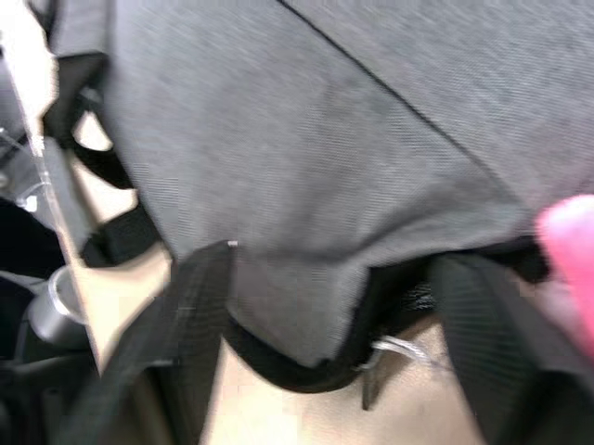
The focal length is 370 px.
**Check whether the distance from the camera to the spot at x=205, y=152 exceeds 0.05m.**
Yes

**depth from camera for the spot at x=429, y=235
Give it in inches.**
Around 3.6in.

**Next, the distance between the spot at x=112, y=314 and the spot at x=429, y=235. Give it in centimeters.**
Somewhere around 15.7cm.

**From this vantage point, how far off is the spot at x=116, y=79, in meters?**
Close to 0.127m.

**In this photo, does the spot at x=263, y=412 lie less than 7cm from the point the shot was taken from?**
No

